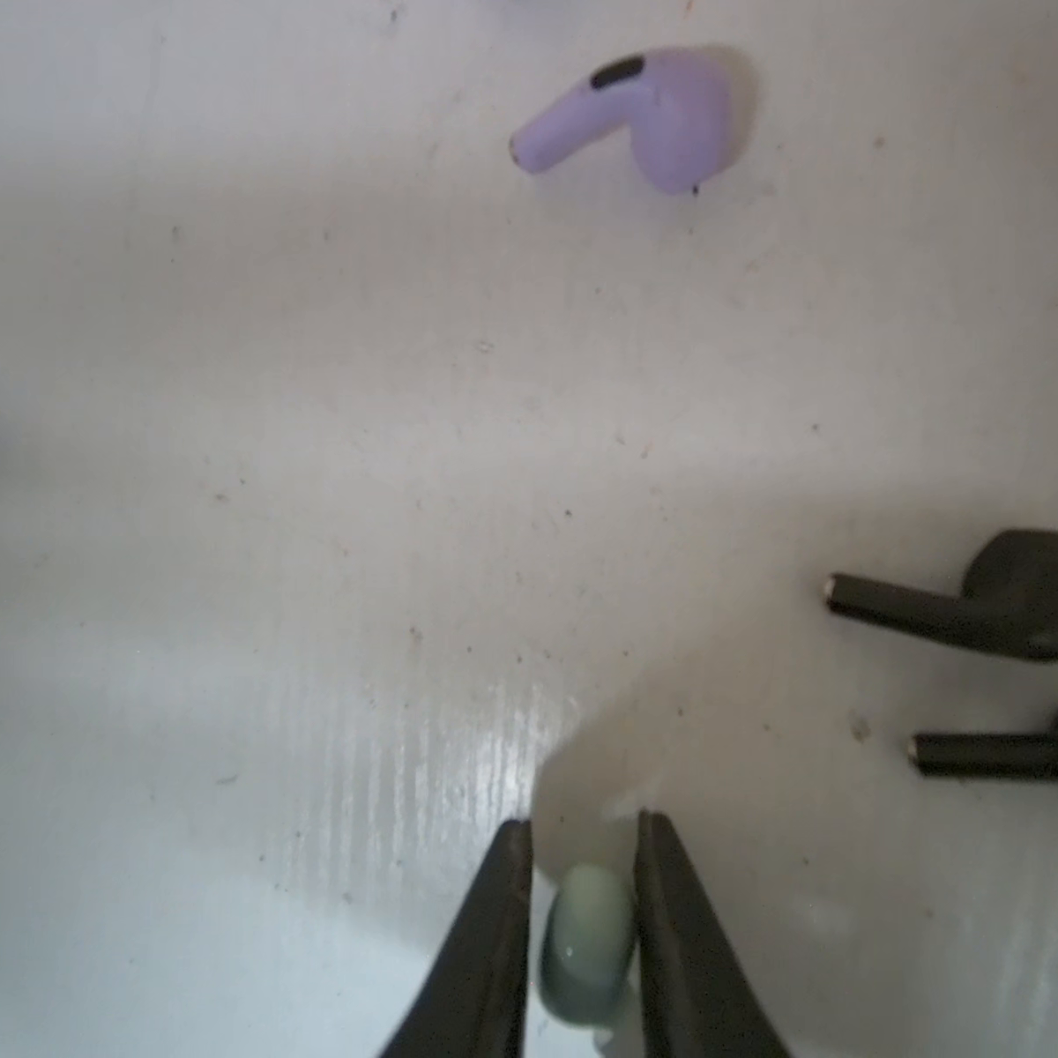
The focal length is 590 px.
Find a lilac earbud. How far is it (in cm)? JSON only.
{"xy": [640, 116], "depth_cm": 8.2}
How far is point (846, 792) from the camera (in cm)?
9.1
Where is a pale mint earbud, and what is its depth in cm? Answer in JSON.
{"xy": [587, 945], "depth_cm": 8.6}
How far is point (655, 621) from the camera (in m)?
0.095
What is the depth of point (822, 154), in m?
0.086
